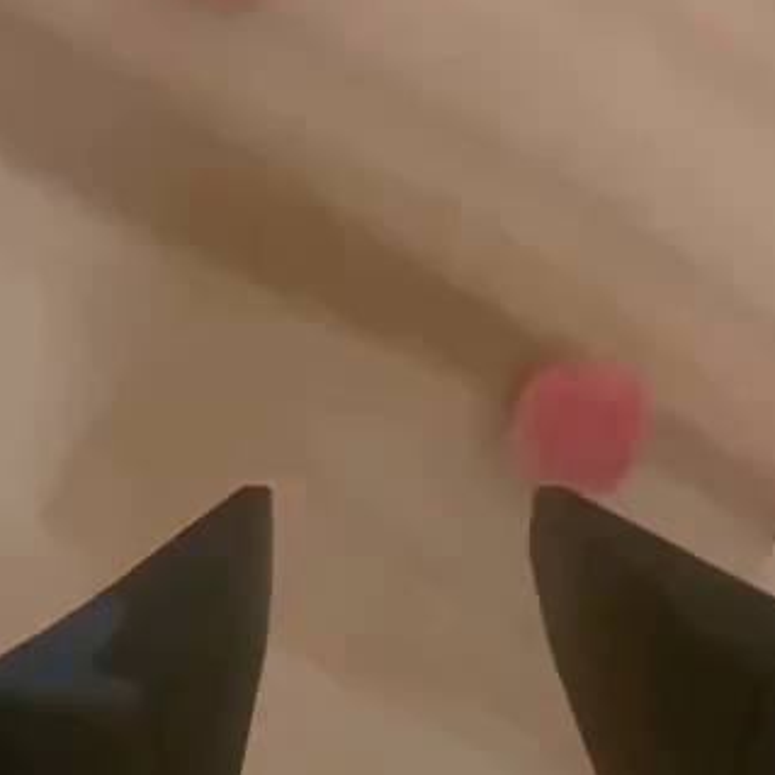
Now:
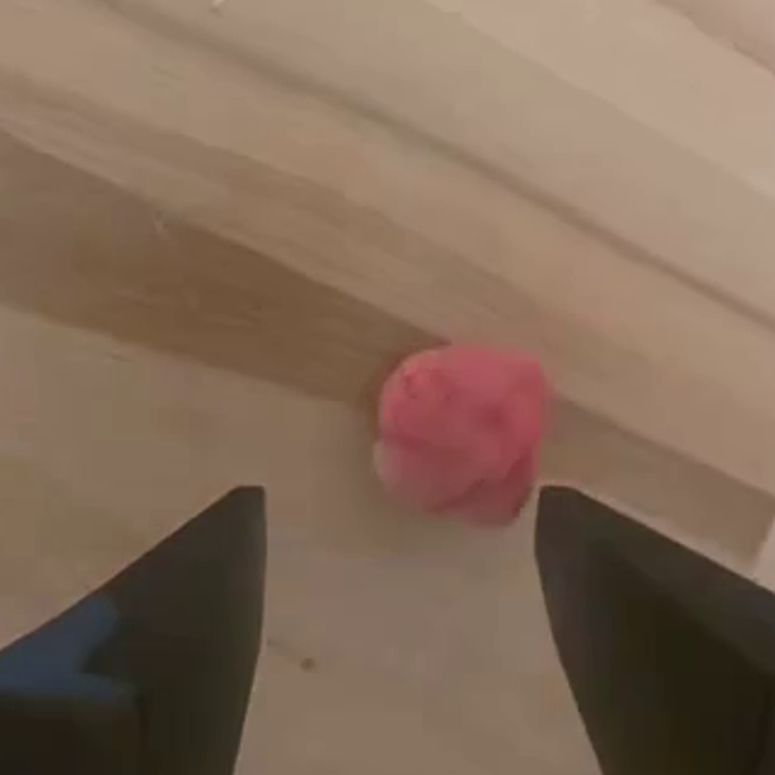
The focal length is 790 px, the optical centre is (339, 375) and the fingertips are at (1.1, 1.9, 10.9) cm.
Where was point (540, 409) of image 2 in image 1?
[638, 418]
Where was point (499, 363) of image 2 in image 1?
[607, 383]
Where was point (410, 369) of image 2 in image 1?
[538, 385]
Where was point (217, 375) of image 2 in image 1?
[394, 359]
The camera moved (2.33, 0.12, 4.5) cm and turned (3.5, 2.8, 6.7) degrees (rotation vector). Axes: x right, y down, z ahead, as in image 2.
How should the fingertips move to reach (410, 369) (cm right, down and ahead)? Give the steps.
In image 1: (538, 385)
Lens distortion: small
With the camera's turn undone = (538, 385) rotated by (-3.5, -2.8, -6.7) degrees = (500, 412)
Parallax in x = 500 − 410 = 90 px
Pixels from centre = 500 − 339 = 161 px
Depth = (focal length × move right − pixels from centre × move ahead) / parallax = (790 × 2.33 − 161 × 4.5) / 90 = (1840.7 − 724.5) / 90 = 1116.2 / 90 = 12.4 cm
Right of the camera = (x − centre x) × depth / focal length = (410 − 339) × 12.4 / 790 = 1.1 cm
Down from the camera = (y − centre y) × depth / focal length = (369 − 375) × 12.4 / 790 = -0.1 cm
Offset = (right, down, depth) − fingertips = (1.1, -0.1, 12.4) − (1.1, 1.9, 10.9) = (0.0, -2.0, 1.5) cm
Would the fingertips close on that exact spot? no
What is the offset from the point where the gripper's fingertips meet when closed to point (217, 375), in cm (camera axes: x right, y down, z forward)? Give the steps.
In image 1: (394, 359)
Lens distortion: small
With the camera's turn undone = (394, 359) rotated by (-3.5, -2.8, -6.7) degrees = (356, 403)
Parallax in x = 356 − 217 = 139 px
Pixels from centre = 356 − 339 = 17 px
Depth = (focal length × move right − pixels from centre × move ahead) / parallax = (790 × 2.33 − 17 × 4.5) / 139 = (1840.7 − 76.5) / 139 = 1764.2 / 139 = 12.7 cm
Right of the camera = (x − centre x) × depth / focal length = (217 − 339) × 12.7 / 790 = -2.0 cm
Down from the camera = (y − centre y) × depth / focal length = (375 − 375) × 12.7 / 790 = 0.0 cm
Offset = (right, down, depth) − fingertips = (-2.0, 0.0, 12.7) − (1.1, 1.9, 10.9) = (-3.1, -1.9, 1.8) cm
Would the fingertips close on that exact spot? no
